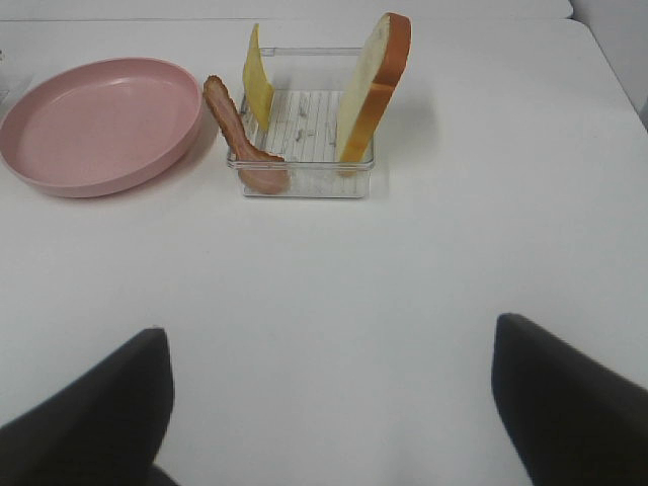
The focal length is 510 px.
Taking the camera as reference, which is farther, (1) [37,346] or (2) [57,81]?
(2) [57,81]

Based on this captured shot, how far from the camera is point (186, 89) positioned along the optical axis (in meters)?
0.567

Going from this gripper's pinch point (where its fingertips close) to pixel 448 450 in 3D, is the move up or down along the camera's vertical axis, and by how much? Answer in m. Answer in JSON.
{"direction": "down", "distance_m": 0.115}

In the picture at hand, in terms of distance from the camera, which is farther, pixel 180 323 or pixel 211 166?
pixel 211 166

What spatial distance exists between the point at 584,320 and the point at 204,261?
308 millimetres

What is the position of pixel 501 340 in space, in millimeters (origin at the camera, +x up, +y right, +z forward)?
(-26, 40, 114)

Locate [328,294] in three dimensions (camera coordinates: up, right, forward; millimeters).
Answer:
(-57, 4, 411)

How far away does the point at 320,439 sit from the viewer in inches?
13.33

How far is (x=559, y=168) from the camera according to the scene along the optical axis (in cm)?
49.2

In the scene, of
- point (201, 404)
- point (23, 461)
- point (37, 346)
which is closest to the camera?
point (23, 461)

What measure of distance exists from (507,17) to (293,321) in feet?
1.696

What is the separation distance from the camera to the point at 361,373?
0.367m

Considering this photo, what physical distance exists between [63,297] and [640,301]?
0.461m

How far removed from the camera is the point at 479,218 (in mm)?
456

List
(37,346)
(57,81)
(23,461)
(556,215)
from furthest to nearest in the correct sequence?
(57,81) > (556,215) > (37,346) > (23,461)

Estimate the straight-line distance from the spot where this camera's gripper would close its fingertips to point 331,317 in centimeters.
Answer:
28.0

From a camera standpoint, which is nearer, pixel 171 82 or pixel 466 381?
pixel 466 381

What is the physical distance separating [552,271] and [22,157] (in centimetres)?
51.1

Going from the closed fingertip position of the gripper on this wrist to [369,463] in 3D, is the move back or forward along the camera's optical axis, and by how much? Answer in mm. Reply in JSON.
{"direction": "forward", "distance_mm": 208}

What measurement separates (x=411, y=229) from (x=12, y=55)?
56.8 cm

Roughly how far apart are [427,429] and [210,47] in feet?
1.728

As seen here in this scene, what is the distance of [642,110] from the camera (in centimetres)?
53.8

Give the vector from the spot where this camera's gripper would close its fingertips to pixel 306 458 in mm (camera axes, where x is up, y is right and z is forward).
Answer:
(-121, -12, 212)

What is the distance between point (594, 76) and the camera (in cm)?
58.4

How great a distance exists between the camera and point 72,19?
707 millimetres

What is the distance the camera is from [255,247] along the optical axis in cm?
44.5

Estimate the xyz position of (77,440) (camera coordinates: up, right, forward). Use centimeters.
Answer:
(-3.3, -3.7, 7.8)
